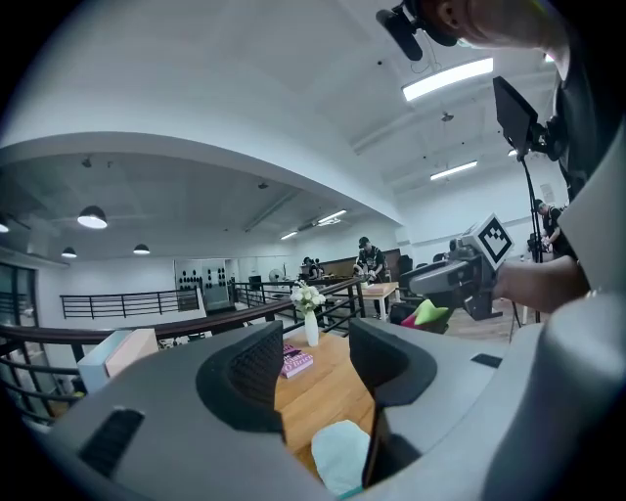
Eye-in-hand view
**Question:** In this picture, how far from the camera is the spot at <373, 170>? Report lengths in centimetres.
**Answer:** Estimated at 312.8 centimetres.

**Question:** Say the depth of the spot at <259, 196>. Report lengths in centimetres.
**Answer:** Estimated at 383.5 centimetres.

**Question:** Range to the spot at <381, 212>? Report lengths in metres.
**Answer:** I'd estimate 2.878 metres.

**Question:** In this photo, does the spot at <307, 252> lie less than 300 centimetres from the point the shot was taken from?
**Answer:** nope

